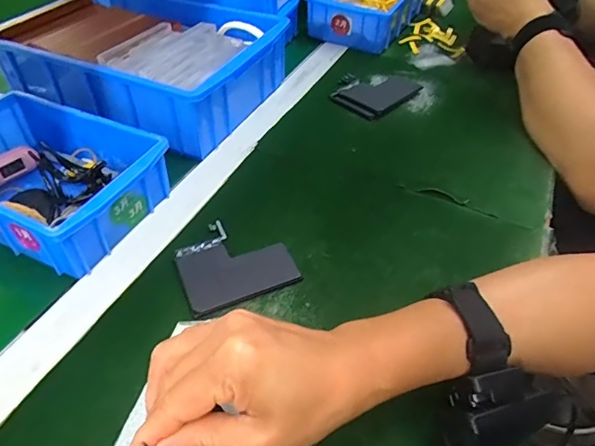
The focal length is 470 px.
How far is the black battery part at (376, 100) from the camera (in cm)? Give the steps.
Endpoints: (337, 103), (421, 86)
Real size ≈ 11.2 cm
Apparent size = √((421 − 337)² + (103 − 86)²) = 86 px
Depth = focal length × real size ÷ apparent size = 470 × 11.2 ÷ 86 = 61.2 cm
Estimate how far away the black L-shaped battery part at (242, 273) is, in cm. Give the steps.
Endpoints: (181, 283), (284, 244)
Real size ≈ 9.2 cm
Apparent size = √((284 − 181)² + (283 − 244)²) = 110 px
Depth = focal length × real size ÷ apparent size = 470 × 9.2 ÷ 110 = 39.3 cm
